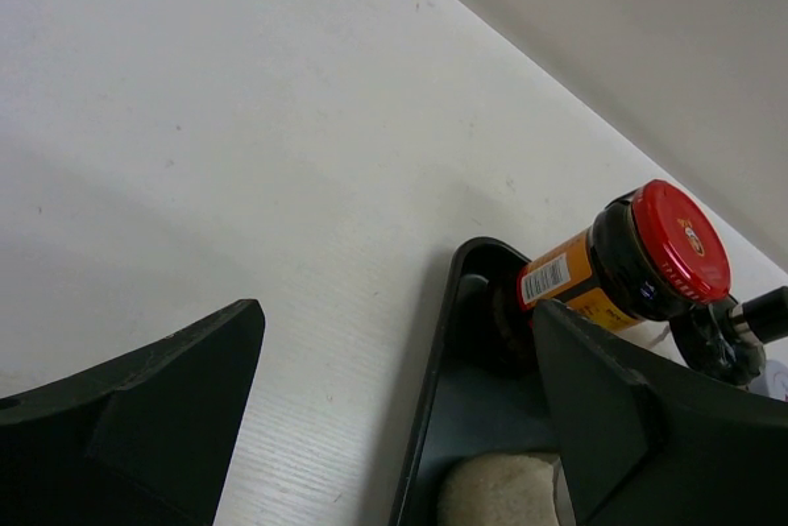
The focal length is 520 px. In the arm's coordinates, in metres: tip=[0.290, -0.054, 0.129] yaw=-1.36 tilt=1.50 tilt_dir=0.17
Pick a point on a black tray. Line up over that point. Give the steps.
Black tray: pixel (472, 411)
Spot straight below the gripper: (252, 414)
Error right in the picture ~ 0.127 m
Error up in the picture ~ 0.024 m
Picture right, in the arm's axes = (cos(yaw), sin(yaw)) = (cos(-1.36), sin(-1.36)) = (0.209, -0.978)
Picture up, in the arm's axes = (-sin(yaw), cos(yaw)) = (0.978, 0.209)
Move = error right * picture right + error up * picture up = 0.127 * (0.209, -0.978) + 0.024 * (0.978, 0.209) = (0.050, -0.119) m
New position = tip + move = (0.290, -0.054) + (0.050, -0.119) = (0.340, -0.173) m
Distance to move = sqrt(0.050**2 + (-0.119)**2) = 0.129 m
Lined up already (within 0.02 m)? 0.129 >= 0.02, so no
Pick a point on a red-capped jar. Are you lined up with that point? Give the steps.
Red-capped jar: pixel (651, 260)
Spot straight below the gripper: (252, 414)
Error right in the picture ~ 0.130 m
Error up in the picture ~ 0.060 m
Picture right, in the arm's axes = (cos(yaw), sin(yaw)) = (cos(-1.36), sin(-1.36)) = (0.209, -0.978)
Picture up, in the arm's axes = (-sin(yaw), cos(yaw)) = (0.978, 0.209)
Move = error right * picture right + error up * picture up = 0.130 * (0.209, -0.978) + 0.060 * (0.978, 0.209) = (0.086, -0.115) m
New position = tip + move = (0.290, -0.054) + (0.086, -0.115) = (0.376, -0.169) m
Distance to move = sqrt(0.086**2 + (-0.115)**2) = 0.144 m
Lined up (within 0.02 m)? 0.144 >= 0.02, so no
